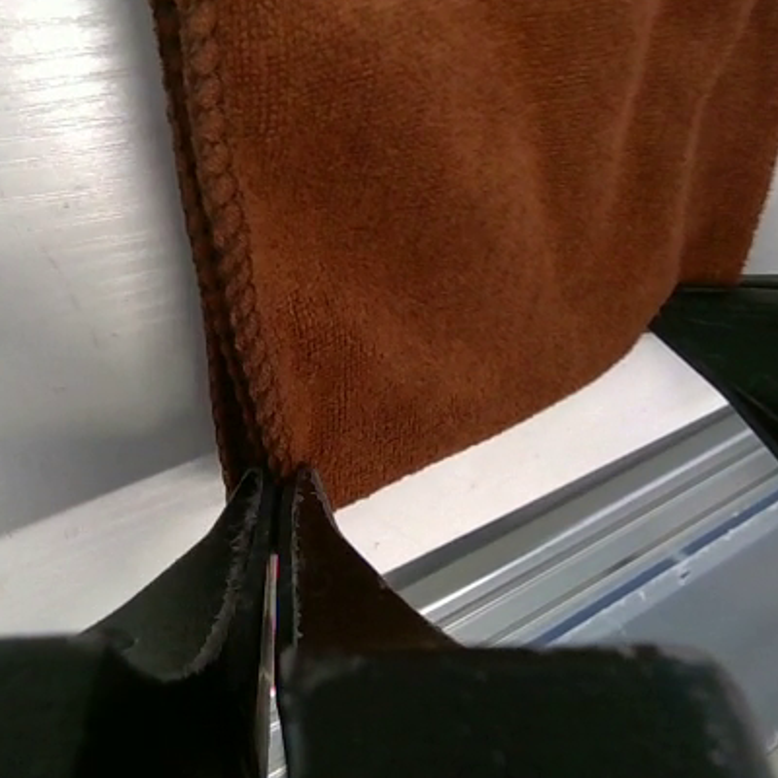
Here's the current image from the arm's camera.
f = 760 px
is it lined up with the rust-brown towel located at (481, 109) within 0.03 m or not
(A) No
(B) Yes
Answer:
A
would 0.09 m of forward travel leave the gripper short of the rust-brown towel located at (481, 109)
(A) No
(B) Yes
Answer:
A
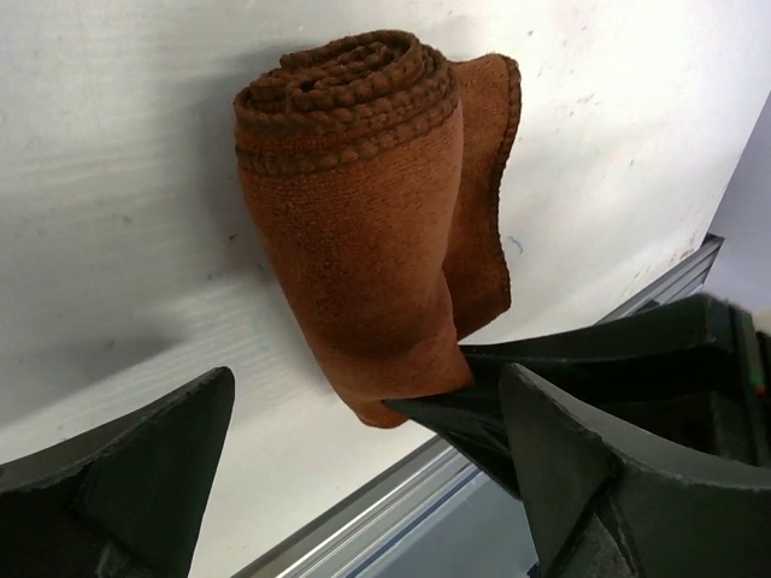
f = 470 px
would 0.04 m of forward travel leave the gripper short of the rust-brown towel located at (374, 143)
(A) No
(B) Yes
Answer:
A
